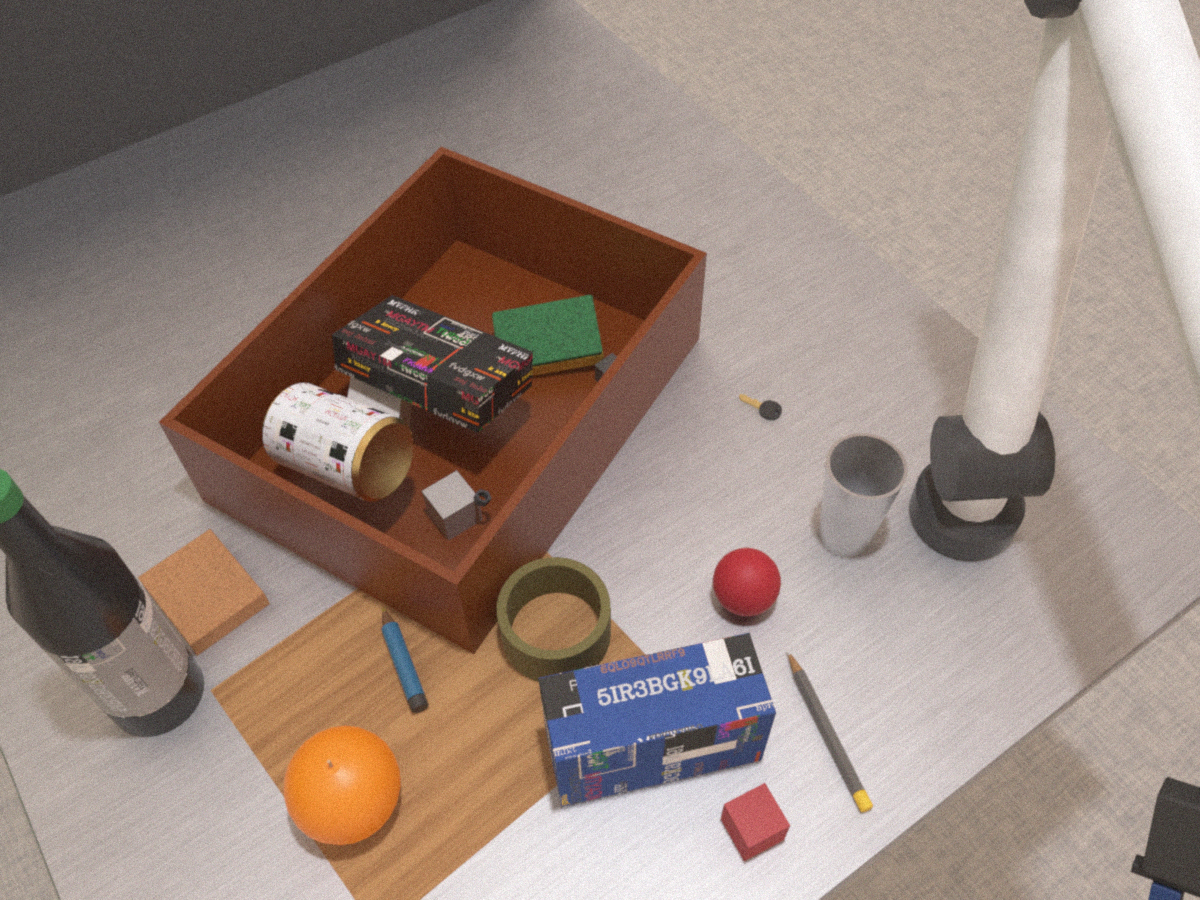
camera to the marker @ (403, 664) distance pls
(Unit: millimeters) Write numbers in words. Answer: Eight hundred ninety-five millimetres.
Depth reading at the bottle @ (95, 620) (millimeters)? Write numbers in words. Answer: Seven hundred thirty-six millimetres.
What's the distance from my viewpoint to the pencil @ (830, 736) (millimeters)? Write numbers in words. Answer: Eight hundred sixty-one millimetres.
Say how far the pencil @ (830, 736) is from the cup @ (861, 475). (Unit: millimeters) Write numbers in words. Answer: Two hundred twenty-three millimetres.
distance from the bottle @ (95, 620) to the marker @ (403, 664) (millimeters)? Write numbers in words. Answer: Two hundred forty-five millimetres.
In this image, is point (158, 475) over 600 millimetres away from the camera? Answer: Yep.
